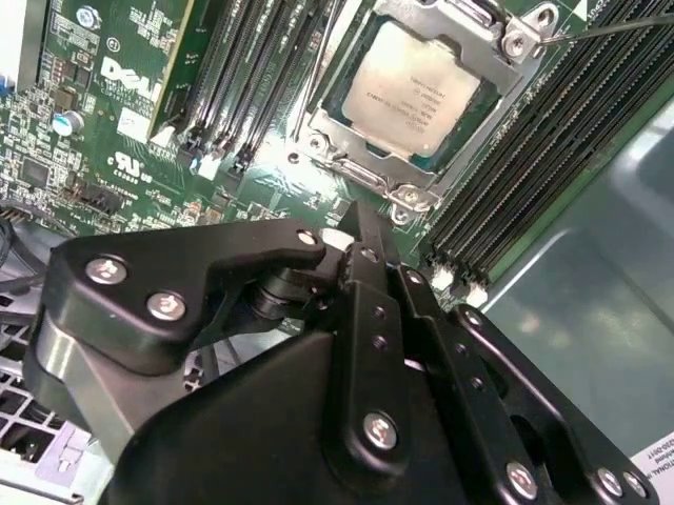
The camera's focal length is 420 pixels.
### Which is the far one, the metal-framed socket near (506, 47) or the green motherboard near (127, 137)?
green motherboard

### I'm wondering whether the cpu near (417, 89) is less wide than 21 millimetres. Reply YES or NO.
NO

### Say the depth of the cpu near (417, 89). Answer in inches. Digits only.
6.3

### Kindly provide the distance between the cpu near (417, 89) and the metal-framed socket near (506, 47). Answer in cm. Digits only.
3.5

